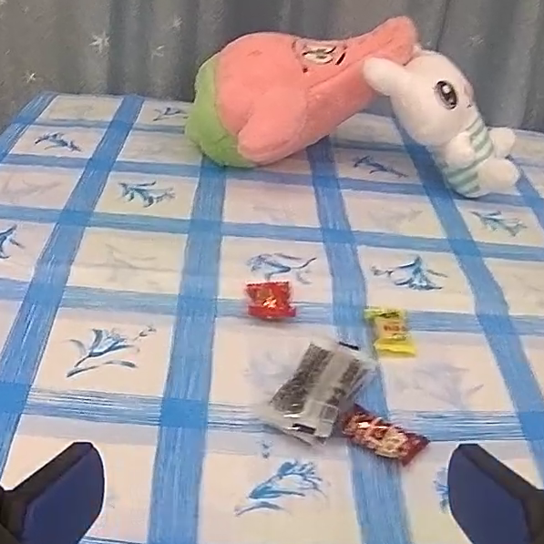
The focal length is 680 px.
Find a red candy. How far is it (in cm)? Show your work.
Pixel: (374, 434)
Opposite edges: (343, 419), (418, 453)
Apparent size = sqrt((418 - 343)**2 + (453 - 419)**2) = 82 px
Real size ~ 5.0 cm
Depth = focal length * real size / apparent size = 680 * 5.0 / 82 = 41.5 cm
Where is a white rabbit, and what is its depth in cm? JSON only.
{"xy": [429, 92], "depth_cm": 62.2}
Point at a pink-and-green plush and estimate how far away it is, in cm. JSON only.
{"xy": [272, 92], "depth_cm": 62.8}
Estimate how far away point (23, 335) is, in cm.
45.3
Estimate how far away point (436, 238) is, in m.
0.617
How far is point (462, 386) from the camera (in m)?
0.460
